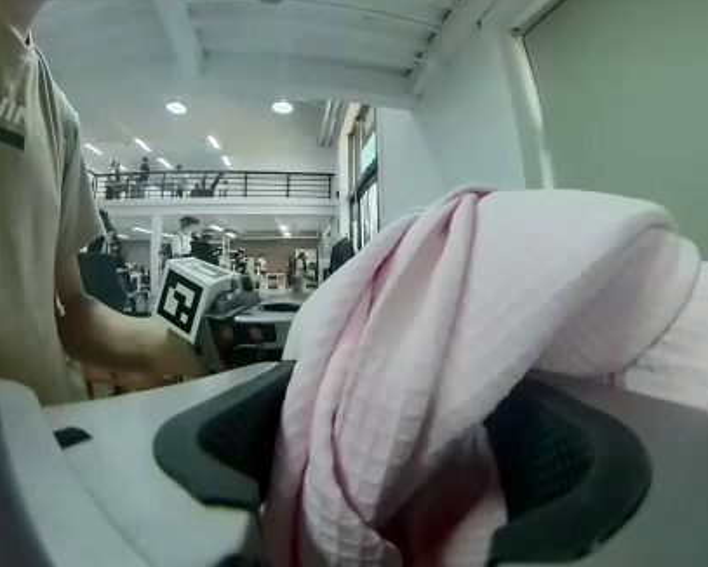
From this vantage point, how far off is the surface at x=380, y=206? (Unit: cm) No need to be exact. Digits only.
349
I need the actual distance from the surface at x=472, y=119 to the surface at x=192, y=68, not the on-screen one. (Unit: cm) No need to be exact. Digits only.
224
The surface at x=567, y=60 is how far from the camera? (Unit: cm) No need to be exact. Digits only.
77
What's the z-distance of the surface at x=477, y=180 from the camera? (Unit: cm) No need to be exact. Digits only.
146
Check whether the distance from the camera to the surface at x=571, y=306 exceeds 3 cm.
Yep
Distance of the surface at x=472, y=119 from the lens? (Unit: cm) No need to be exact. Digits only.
139
